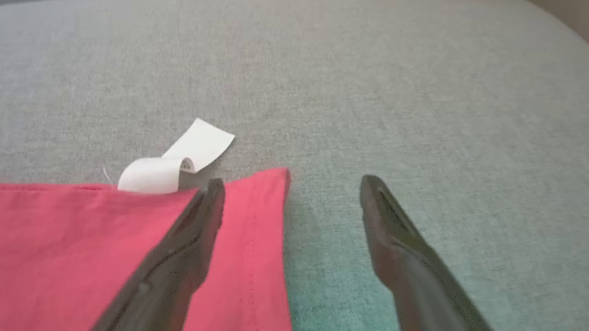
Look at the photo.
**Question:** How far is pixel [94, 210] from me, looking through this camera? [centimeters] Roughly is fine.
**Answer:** 14 centimeters

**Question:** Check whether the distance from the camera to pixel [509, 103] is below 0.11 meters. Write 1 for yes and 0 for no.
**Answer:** 0

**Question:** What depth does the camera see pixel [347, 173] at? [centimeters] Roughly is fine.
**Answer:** 17 centimeters

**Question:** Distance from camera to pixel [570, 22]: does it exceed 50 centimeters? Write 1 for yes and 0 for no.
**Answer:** 0

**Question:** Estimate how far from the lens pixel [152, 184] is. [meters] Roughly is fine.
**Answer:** 0.15 meters

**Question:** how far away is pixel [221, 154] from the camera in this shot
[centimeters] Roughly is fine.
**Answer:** 17 centimeters

